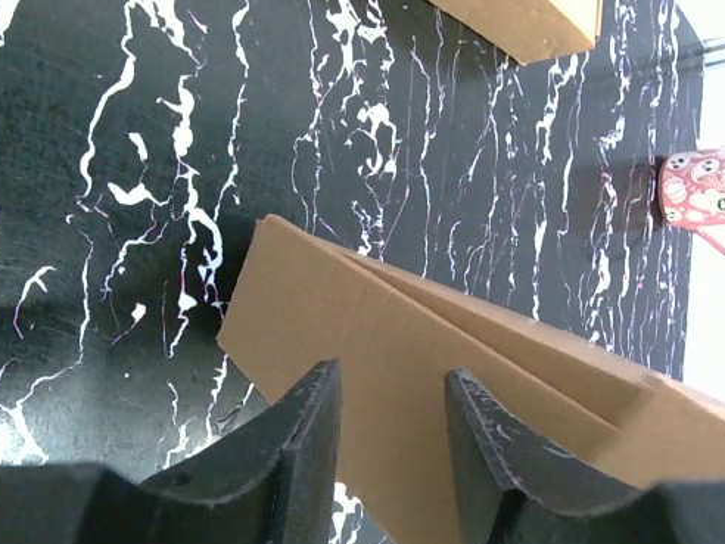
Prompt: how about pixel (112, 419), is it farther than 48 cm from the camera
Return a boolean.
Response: false

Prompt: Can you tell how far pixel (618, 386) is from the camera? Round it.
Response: Pixel (618, 386) sits about 14 cm away.

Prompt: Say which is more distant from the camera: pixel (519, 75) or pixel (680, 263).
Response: That would be pixel (680, 263).

